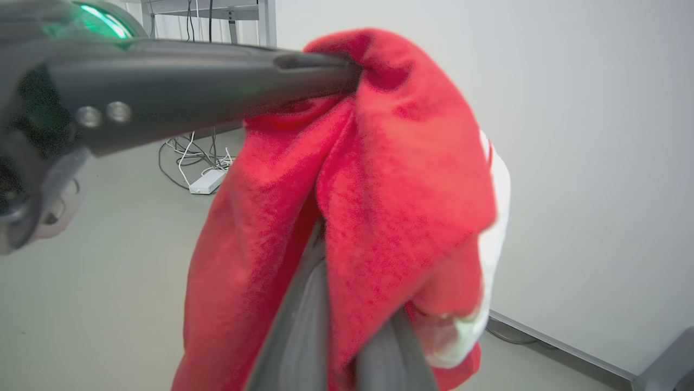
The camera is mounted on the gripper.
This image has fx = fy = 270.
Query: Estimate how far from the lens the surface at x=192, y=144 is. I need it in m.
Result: The surface at x=192, y=144 sits about 1.609 m away.
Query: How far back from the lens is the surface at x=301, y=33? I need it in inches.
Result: It's about 24.6 in away.
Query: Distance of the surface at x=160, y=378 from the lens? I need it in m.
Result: Estimated at 0.508 m.
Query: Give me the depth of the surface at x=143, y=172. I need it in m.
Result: Around 1.272 m.
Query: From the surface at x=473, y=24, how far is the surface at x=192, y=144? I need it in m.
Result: Estimated: 1.641 m.
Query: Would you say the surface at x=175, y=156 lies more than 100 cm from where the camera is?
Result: Yes
